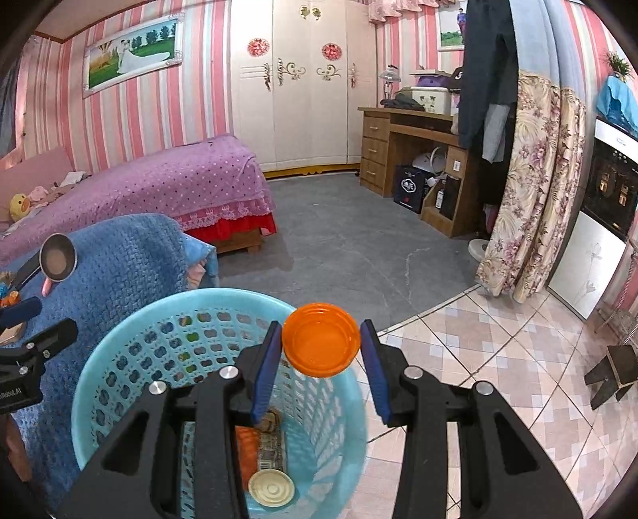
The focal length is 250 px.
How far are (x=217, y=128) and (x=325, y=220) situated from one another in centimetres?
196.4

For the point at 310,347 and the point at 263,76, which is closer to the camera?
the point at 310,347

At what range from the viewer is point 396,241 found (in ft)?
4.350

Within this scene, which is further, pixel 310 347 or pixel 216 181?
pixel 216 181

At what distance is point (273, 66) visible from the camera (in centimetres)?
174.8

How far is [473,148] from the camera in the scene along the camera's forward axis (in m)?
0.975

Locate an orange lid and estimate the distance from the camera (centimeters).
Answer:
[321, 339], 12.0 centimeters

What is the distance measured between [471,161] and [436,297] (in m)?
0.812

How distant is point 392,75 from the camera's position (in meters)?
1.549

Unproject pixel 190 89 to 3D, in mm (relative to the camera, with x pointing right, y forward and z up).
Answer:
(-1459, 1972, 1943)

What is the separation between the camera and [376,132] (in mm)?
1756

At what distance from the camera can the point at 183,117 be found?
2120 millimetres

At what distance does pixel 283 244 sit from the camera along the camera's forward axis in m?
1.306

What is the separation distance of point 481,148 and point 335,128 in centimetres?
173.5

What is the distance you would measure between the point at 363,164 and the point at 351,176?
0.390 metres

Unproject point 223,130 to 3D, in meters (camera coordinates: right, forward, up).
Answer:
(-1.124, 2.415, 1.531)

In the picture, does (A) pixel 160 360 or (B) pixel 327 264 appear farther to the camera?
(B) pixel 327 264

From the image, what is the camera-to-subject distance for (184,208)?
917 millimetres
